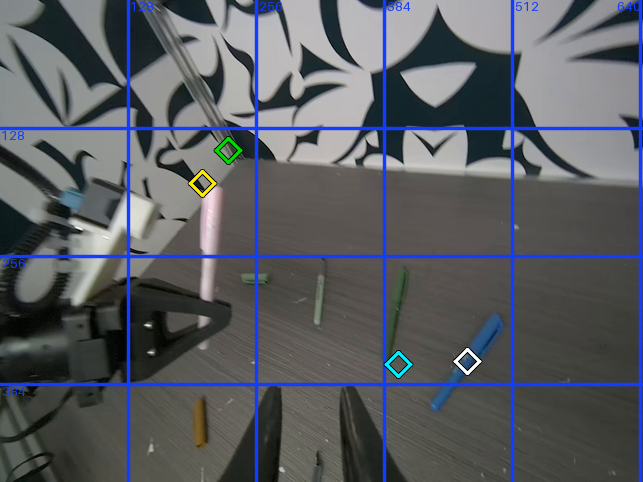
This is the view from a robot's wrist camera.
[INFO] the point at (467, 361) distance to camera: 331 millimetres
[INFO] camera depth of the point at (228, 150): 854 millimetres
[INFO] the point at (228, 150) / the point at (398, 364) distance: 764 millimetres
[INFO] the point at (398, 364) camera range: 359 millimetres
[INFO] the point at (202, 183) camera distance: 810 millimetres
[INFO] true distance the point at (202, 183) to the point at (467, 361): 782 millimetres
